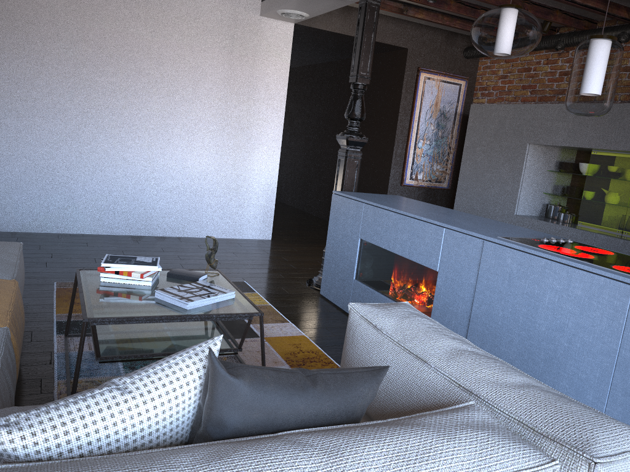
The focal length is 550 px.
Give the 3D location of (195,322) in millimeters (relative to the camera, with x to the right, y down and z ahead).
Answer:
(-625, 436, 2851)

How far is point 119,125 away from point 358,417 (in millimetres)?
4886

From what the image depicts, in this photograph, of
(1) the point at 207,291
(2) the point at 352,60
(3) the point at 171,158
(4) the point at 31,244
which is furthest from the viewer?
(3) the point at 171,158

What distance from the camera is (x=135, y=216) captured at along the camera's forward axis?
5670 millimetres

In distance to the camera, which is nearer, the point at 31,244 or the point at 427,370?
the point at 427,370

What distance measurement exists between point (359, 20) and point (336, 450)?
390 centimetres

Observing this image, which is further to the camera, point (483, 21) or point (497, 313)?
point (483, 21)

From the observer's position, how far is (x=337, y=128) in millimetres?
8185

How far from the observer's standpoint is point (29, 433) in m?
0.91

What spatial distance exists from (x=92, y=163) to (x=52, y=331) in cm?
279

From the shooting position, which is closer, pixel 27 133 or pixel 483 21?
pixel 483 21

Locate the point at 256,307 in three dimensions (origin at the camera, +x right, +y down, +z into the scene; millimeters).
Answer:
(-271, 318, 2544)

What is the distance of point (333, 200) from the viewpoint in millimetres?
4175

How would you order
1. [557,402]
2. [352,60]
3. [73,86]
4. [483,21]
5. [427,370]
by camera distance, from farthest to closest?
[73,86] → [352,60] → [483,21] → [427,370] → [557,402]

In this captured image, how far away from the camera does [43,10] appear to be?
16.2 ft

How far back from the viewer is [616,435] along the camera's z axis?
3.87 feet

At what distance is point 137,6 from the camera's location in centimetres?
526

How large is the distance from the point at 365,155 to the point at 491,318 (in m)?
5.03

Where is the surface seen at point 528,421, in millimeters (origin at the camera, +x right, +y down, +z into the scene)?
(487, 417, 1246)

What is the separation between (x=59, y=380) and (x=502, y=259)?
6.96ft

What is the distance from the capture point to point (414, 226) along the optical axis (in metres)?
3.23

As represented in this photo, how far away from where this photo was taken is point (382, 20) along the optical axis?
6.38 m

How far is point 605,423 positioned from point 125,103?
17.0 ft
